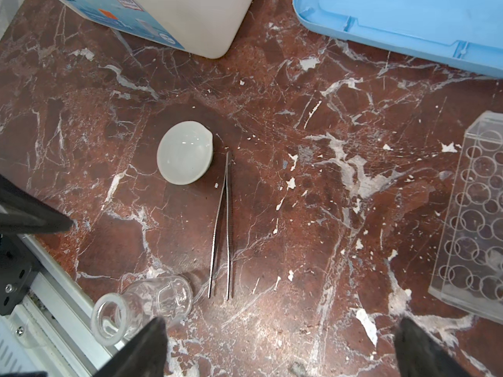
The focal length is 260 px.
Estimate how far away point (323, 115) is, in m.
0.265
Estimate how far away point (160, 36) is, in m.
0.306
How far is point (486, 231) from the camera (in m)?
0.206
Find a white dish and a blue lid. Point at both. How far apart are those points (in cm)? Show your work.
White dish: at (185, 147), depth ≈ 28.5 cm
Blue lid: at (491, 17), depth ≈ 23.3 cm
Difference in the image plane ≈ 31.0 cm
Depth difference = 28.5 - 23.3 = 5.2 cm
Total distance = √(difference in the image plane² + depth difference²) = √(31.0² + 5.2²) = 31.4 cm
